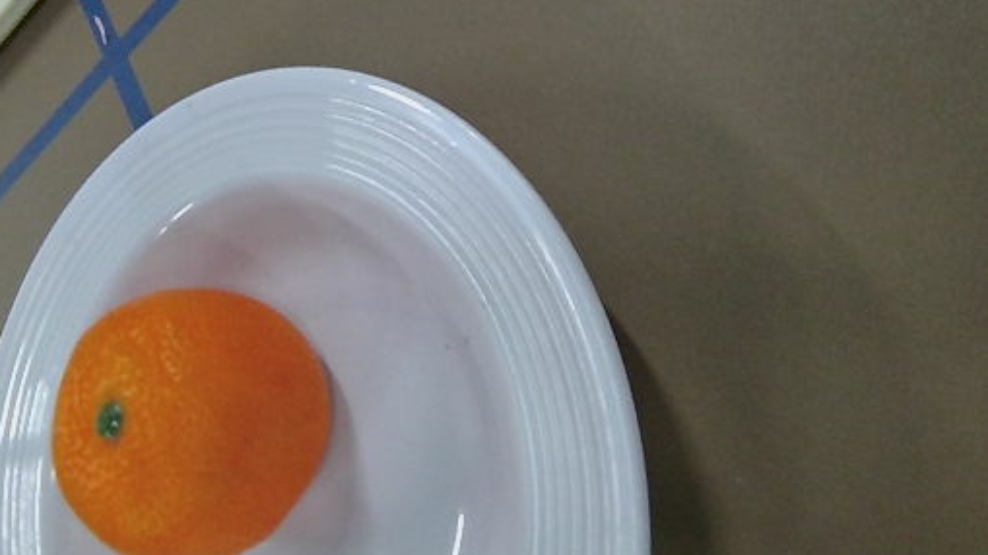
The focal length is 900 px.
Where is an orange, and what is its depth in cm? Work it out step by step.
Position in the image: (195, 394)
Endpoints: (57, 408), (327, 444)
Apparent span = √((327 − 57)² + (444 − 408)²) = 272 px
Real span ≈ 7.1 cm
Distance = focal length × real span ÷ apparent span = 900 × 7.1 ÷ 272 = 23.5 cm
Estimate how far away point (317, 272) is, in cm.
26.2
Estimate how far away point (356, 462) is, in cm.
24.7
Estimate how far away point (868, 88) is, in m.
0.204
